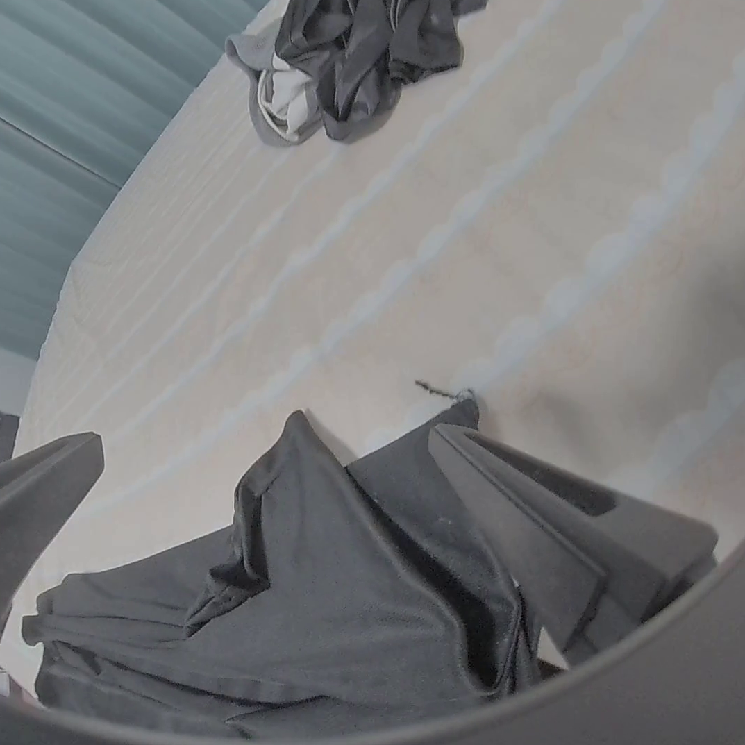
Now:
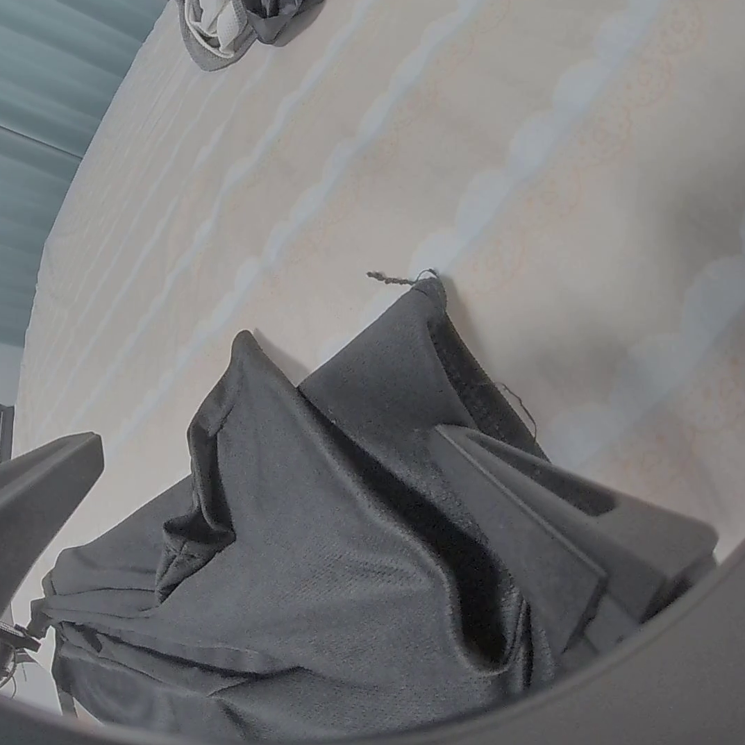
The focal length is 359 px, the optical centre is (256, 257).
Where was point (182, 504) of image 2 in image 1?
[220, 552]
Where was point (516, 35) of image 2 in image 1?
[563, 197]
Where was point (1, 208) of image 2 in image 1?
[30, 221]
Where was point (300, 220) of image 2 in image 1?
[358, 321]
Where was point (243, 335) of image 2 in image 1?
[297, 414]
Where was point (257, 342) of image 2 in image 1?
[309, 422]
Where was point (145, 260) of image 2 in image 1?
[191, 316]
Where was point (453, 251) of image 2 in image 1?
[489, 377]
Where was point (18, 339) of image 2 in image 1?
[29, 351]
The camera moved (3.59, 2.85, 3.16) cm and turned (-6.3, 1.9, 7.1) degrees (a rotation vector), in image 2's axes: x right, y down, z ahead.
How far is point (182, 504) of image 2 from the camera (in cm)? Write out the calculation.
Same point in image 1: (220, 552)
Lens distortion: too large to triangulate
Estimated depth ≈ 19.5 cm
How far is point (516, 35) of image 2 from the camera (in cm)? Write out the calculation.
Same point in image 1: (563, 197)
Lens distortion: too large to triangulate
Estimated depth ≈ 11.6 cm
